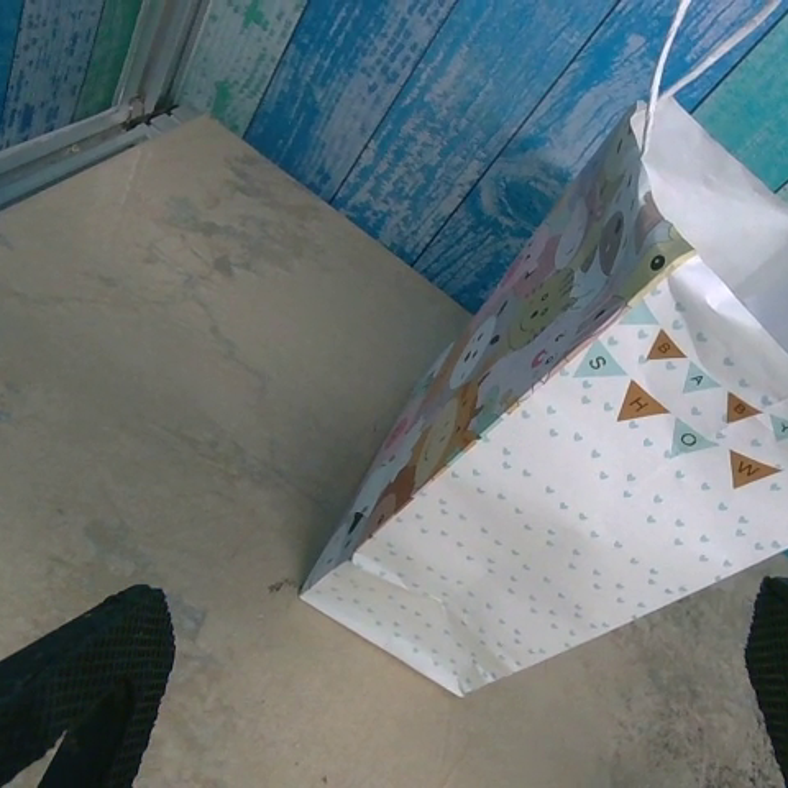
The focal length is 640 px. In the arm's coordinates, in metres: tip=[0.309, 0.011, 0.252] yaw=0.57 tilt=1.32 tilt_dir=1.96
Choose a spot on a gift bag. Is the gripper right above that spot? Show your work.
Gift bag: at (670, 403)
Going straight down, the gripper lands: below the image
Gap right in the image ≈ 0.096 m
Gap up in the image ≈ 0.109 m
Image right, in the arm's axes = (cos(yaw), sin(yaw)) = (cos(0.57), sin(0.57)) = (0.842, 0.540)
Image up, in the arm's axes = (-sin(yaw), cos(yaw)) = (-0.540, 0.842)
Move = gap right × image right + gap up × image up = 0.096 × (0.842, 0.540) + 0.109 × (-0.540, 0.842) = (0.022, 0.144) m
New position = tip + move = (0.309, 0.011) + (0.022, 0.144) = (0.331, 0.155) m
Length of the move = √(0.022² + 0.144²) = 0.146 m
Lined up (within 0.02 m)? 0.146 ≥ 0.02, so no
